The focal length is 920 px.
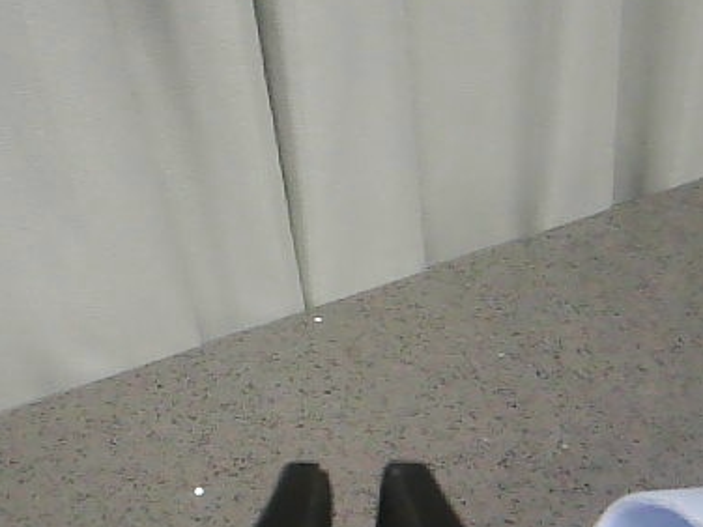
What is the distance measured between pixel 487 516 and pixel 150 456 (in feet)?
0.596

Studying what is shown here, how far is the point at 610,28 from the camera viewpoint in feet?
2.053

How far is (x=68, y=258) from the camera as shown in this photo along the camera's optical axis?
52.0cm

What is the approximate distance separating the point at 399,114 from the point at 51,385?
268mm

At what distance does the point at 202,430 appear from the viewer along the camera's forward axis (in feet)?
1.681

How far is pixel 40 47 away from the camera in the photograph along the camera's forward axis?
459 millimetres

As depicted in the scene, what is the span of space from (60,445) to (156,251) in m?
0.121

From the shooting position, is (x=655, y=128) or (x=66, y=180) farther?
(x=655, y=128)

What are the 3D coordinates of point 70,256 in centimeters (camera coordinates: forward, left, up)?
(52.0, 15.8, 0.4)

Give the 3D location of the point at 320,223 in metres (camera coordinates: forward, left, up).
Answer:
(0.584, 0.020, 0.026)

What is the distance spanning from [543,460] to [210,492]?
172mm

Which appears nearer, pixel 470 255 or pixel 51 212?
pixel 51 212

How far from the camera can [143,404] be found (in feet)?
1.756

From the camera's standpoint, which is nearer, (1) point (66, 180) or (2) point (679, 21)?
(1) point (66, 180)

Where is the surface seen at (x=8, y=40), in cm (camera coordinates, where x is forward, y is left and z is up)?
(45.2, 16.7, 10.9)

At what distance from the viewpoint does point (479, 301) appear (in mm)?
607

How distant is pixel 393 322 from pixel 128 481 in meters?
0.197

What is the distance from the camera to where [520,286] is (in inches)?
24.42

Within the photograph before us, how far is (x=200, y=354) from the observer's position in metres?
0.575

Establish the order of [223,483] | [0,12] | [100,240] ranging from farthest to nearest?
[100,240] → [223,483] → [0,12]

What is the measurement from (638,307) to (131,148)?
0.330 metres

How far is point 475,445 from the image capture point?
19.31 inches

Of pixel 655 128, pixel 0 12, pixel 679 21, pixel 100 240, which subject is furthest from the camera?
pixel 655 128
